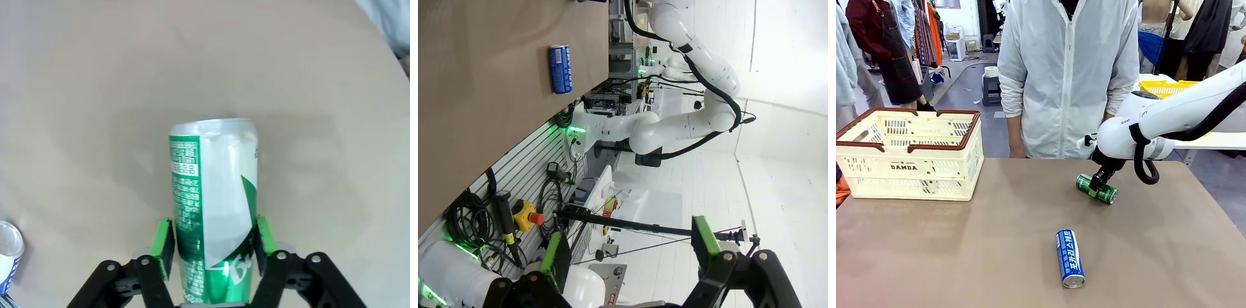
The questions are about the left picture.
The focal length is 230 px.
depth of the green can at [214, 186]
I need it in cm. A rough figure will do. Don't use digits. Twelve centimetres.
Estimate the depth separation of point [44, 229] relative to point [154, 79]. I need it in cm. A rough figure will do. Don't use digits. Three centimetres.
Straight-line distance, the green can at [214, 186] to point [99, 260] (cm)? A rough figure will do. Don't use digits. Sixteen centimetres.
